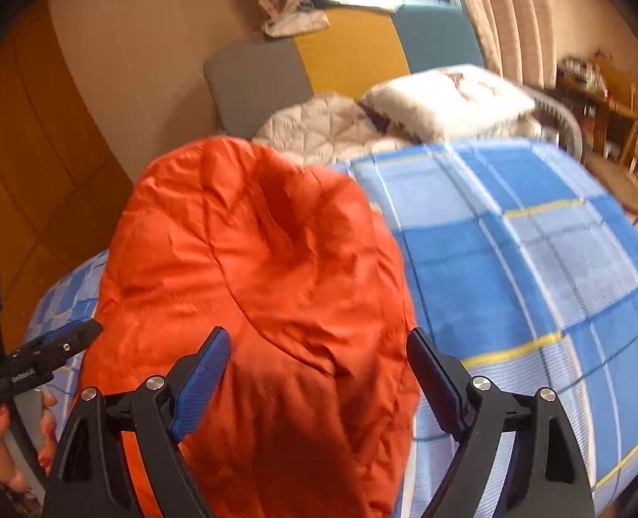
closer: the pillow at (x=448, y=97) or the white quilted garment at (x=326, y=126) ... the pillow
estimated depth of point (x=154, y=154) ... 1.225 meters
point (x=480, y=302) z distance from camera ... 0.192 meters
point (x=134, y=400) distance from lens ... 0.054 meters
nearer the camera, point (x=405, y=193) or point (x=453, y=145) ... point (x=405, y=193)
distance from camera to point (x=120, y=169) ... 1.232 meters
